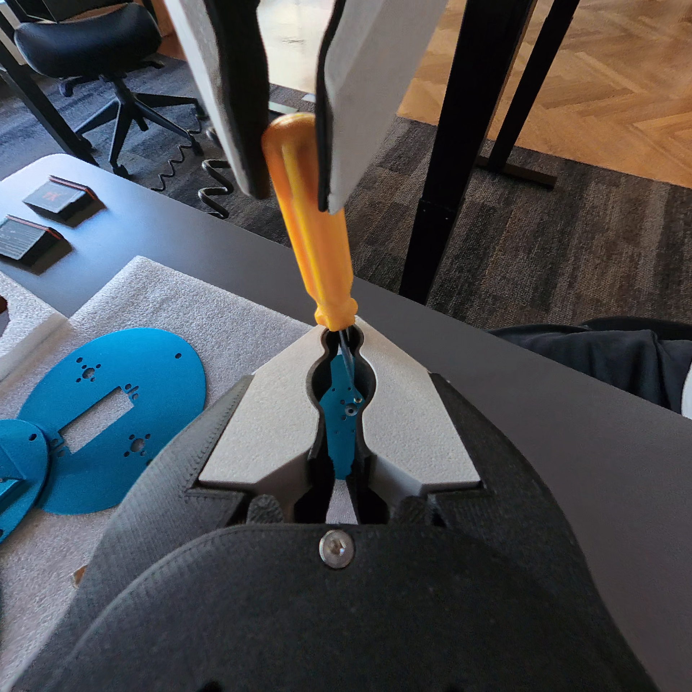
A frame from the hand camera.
Along the viewing direction, how far away is pixel (9,527) in inches? Return JSON.
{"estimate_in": 6.2}
Measured from the camera, is pixel (675,96) farther than pixel (271,216)? Return JSON.
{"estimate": true}
Pixel (581,164) closer than 30 inches to the lens? Return JSON.
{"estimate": false}
